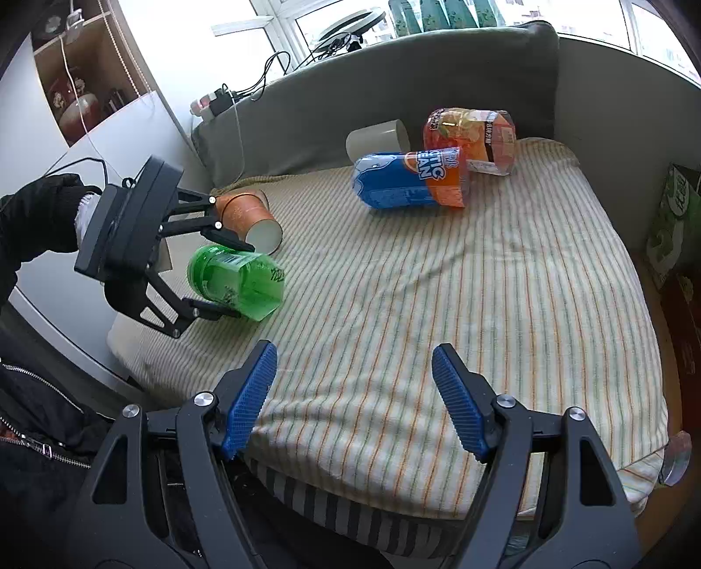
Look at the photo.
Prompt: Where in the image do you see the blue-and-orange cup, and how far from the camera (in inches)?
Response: 412,180, 9.9 inches

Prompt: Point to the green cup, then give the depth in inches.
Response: 237,282, 8.3 inches

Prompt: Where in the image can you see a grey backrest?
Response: 394,92

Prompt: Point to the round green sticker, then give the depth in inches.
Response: I can't answer that: there isn't a round green sticker in the photo.

